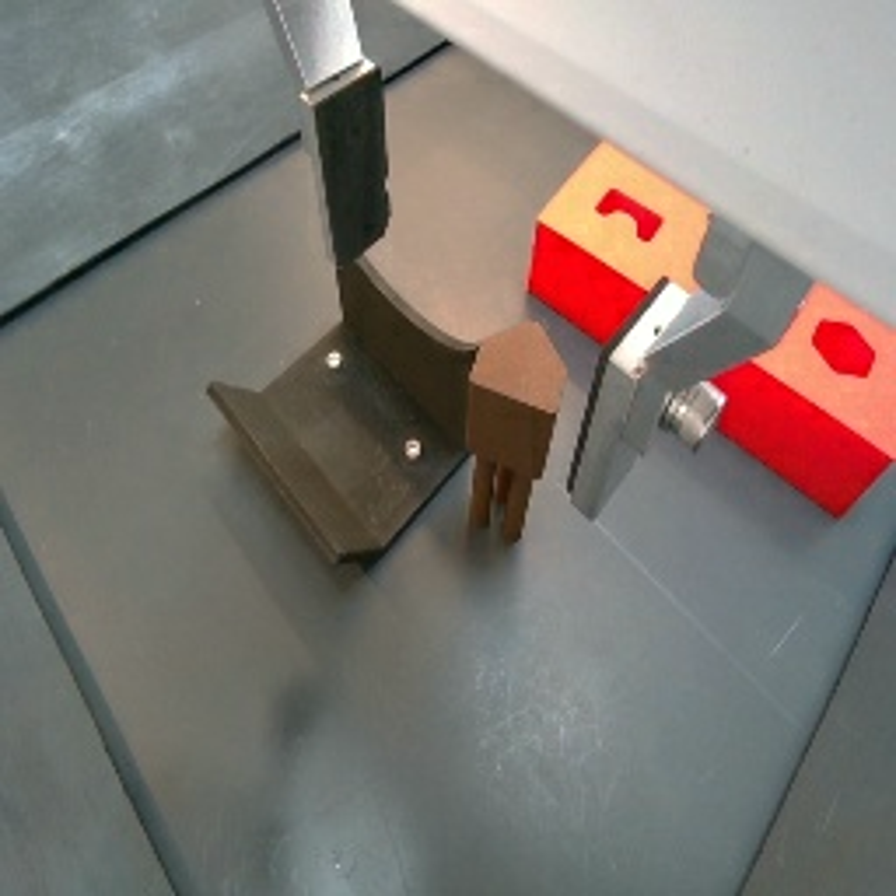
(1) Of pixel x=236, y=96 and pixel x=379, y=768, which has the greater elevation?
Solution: pixel x=236, y=96
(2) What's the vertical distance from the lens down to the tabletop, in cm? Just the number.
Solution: 28.5
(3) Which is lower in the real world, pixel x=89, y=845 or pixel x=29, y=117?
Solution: pixel x=89, y=845
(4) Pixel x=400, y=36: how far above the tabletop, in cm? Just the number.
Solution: 1.8
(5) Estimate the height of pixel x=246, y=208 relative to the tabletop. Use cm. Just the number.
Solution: 0.0
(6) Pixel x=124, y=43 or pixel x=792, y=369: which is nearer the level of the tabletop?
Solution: pixel x=792, y=369
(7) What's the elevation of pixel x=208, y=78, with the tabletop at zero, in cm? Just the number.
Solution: 4.4
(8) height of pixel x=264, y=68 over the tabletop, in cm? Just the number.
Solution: 3.7
